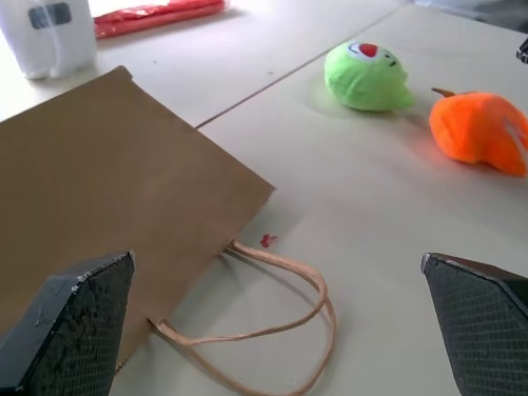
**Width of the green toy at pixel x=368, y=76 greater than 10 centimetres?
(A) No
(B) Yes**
A

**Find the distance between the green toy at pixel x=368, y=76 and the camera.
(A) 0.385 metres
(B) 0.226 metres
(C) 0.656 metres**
A

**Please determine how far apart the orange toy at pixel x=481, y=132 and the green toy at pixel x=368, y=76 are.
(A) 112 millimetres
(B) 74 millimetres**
A

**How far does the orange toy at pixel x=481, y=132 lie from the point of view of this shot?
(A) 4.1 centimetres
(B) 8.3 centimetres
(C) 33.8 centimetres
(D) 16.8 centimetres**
C

